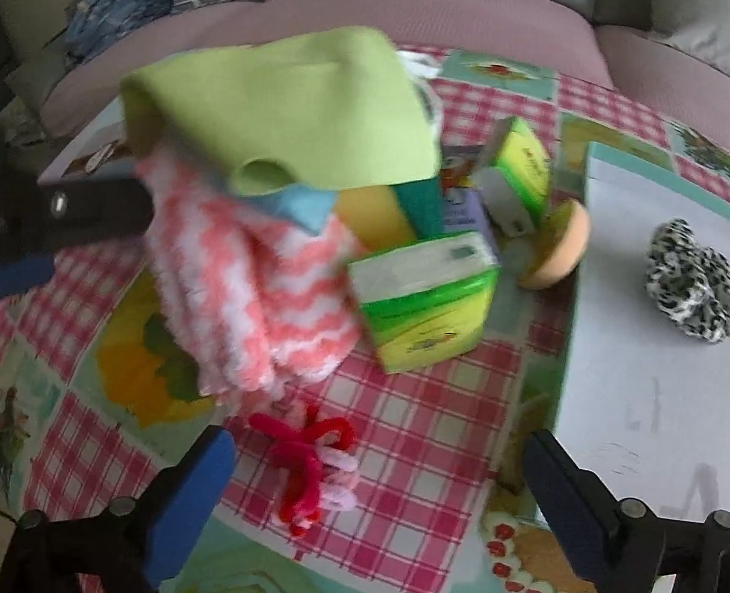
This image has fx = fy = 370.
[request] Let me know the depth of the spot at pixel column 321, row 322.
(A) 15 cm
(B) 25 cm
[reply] (A) 15 cm
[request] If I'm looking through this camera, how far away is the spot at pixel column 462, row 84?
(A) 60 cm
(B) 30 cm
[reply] (B) 30 cm
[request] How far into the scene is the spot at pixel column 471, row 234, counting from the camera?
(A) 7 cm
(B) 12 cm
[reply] (B) 12 cm
